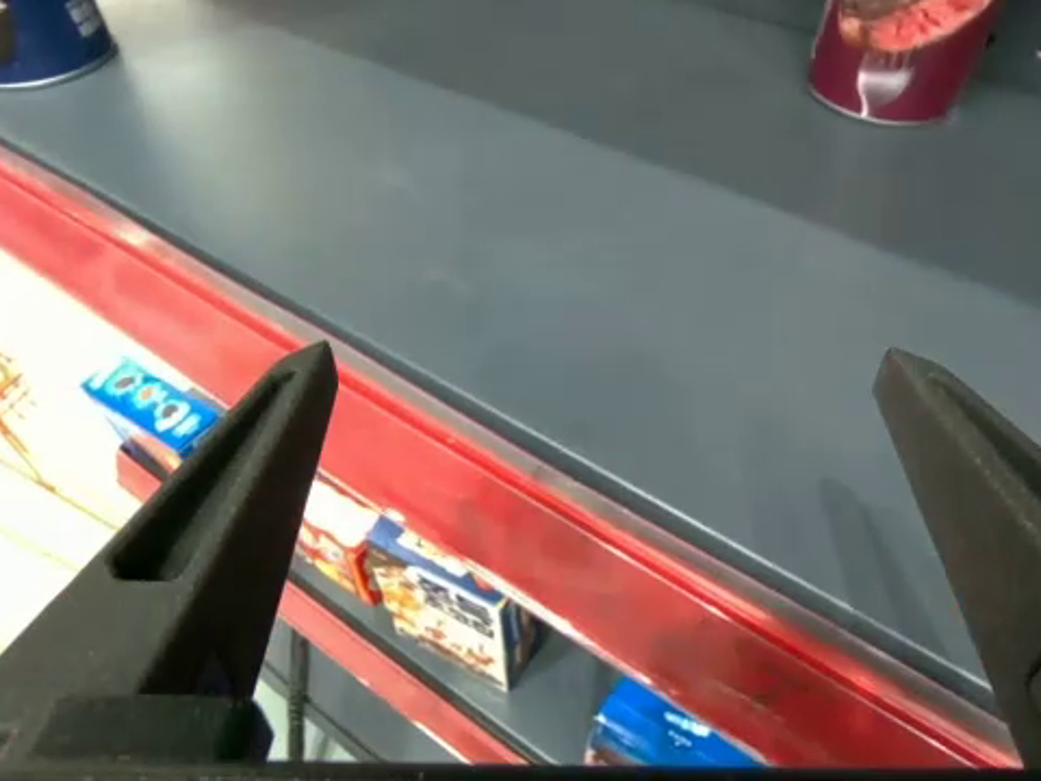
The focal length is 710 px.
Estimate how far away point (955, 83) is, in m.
0.321
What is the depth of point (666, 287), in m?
0.264
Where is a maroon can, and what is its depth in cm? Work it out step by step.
Position in the image: (898, 46)
Edge pixels: (812, 61), (977, 61)
Apparent span = 977 − 812 = 165 px
Physical span ≈ 7.0 cm
Distance = focal length × physical span / apparent span = 710 × 7.0 / 165 = 30.1 cm
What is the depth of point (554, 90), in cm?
34.3
